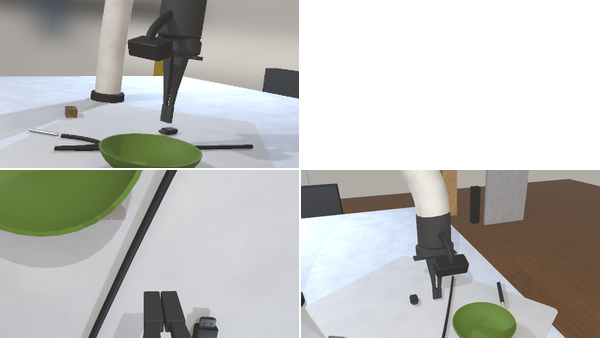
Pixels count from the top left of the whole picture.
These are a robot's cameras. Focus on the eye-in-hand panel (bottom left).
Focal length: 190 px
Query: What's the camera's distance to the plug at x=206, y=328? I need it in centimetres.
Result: ~16.8 centimetres
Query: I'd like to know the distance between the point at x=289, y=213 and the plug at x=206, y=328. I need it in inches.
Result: ~4.6 inches
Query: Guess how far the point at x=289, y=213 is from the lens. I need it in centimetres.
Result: ~14.8 centimetres
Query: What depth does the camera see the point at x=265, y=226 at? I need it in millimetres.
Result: ~150 millimetres
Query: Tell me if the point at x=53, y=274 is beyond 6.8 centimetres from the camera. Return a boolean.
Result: true
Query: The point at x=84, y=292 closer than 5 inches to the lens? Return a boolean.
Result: false
